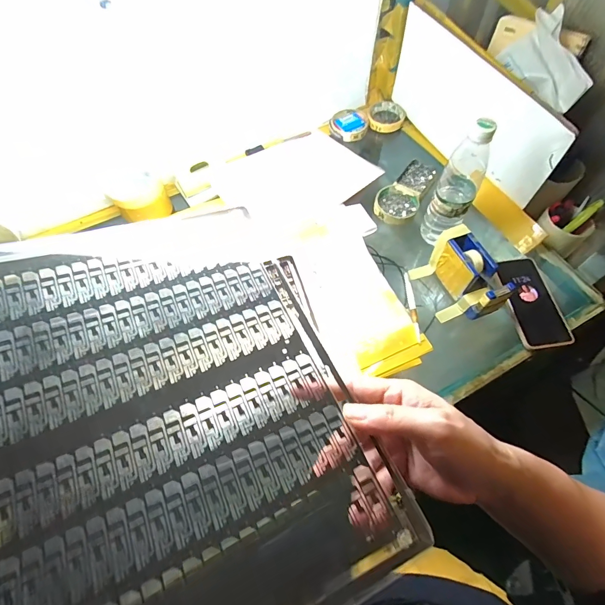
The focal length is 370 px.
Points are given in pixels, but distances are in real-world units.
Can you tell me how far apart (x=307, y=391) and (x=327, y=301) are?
1.193 feet

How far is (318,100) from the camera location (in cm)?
88.7

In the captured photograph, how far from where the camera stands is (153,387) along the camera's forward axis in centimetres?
30.5

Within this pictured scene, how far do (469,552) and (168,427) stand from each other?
0.461 m

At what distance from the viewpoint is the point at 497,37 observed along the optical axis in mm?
725

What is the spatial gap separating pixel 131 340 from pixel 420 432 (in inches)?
9.78

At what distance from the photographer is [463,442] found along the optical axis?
0.227m

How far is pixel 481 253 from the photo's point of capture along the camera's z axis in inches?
22.73

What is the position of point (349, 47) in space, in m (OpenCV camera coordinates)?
(0.103, -0.558, 0.799)

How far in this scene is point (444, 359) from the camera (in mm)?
743

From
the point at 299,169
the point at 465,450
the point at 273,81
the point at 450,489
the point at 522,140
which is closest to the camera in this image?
the point at 465,450

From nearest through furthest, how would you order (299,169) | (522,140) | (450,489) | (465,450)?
(465,450), (450,489), (522,140), (299,169)

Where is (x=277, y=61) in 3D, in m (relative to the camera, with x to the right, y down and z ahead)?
(-0.056, -0.550, 0.835)

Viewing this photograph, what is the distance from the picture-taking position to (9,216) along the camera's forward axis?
713 millimetres

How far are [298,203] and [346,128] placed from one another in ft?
0.855

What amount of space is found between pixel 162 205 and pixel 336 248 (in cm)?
35.5

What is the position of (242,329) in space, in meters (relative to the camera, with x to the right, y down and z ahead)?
(-0.056, 0.025, 0.342)

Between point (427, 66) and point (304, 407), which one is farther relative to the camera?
point (427, 66)

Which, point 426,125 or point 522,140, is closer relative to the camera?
point 522,140

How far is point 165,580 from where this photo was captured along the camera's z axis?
43.3 centimetres

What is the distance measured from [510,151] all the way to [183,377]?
0.666 metres

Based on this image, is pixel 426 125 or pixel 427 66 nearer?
pixel 427 66

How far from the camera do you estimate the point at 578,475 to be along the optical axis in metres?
0.744
